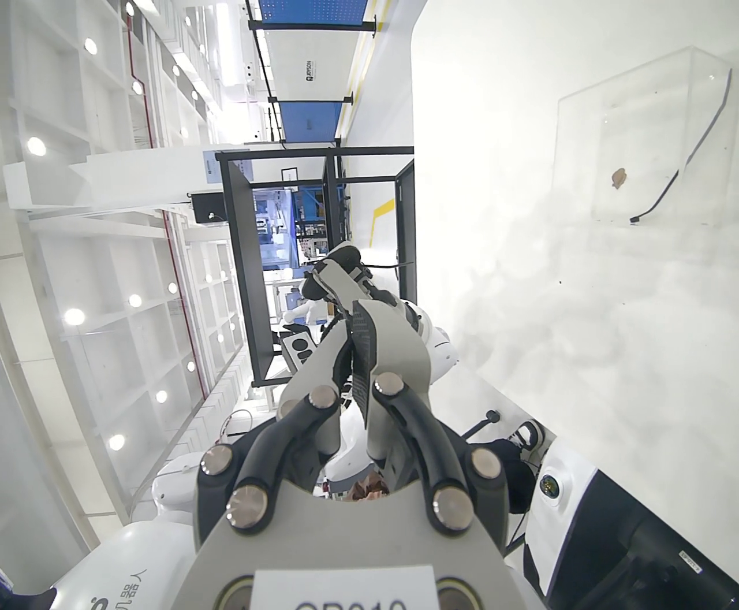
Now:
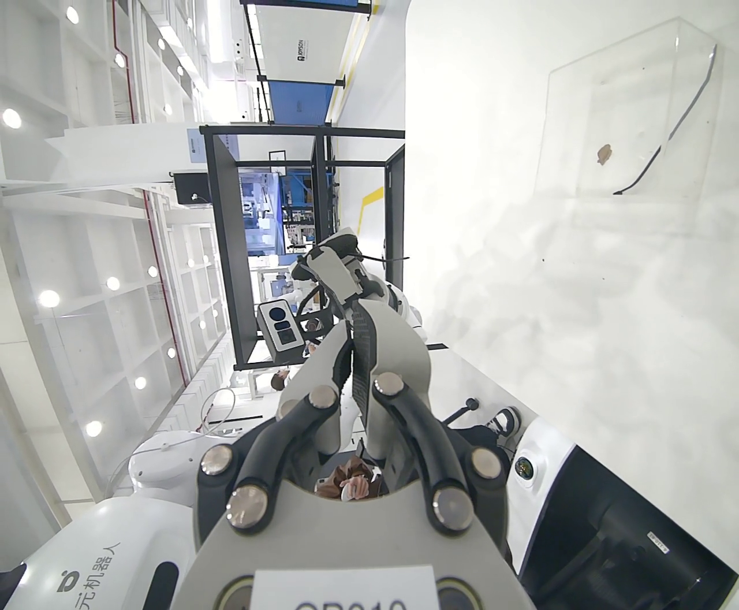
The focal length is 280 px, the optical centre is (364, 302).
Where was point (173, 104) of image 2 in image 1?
[189, 127]
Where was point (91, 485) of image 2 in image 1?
[114, 499]
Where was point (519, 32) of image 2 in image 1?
[526, 54]
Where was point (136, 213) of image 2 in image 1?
[156, 232]
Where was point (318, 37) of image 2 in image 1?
[325, 57]
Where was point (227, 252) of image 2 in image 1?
[243, 267]
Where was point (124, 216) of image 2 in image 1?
[145, 236]
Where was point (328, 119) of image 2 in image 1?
[337, 135]
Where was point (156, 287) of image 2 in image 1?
[176, 303]
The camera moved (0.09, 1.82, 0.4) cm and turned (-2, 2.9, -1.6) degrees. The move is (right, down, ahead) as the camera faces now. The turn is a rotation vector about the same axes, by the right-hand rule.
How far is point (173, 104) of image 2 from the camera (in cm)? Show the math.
In image 1: (189, 127)
Lens distortion: too large to triangulate
Estimated depth ≈ 406.0 cm
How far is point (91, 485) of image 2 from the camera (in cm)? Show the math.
In image 1: (114, 499)
Lens distortion: too large to triangulate
Estimated depth ≈ 268.6 cm
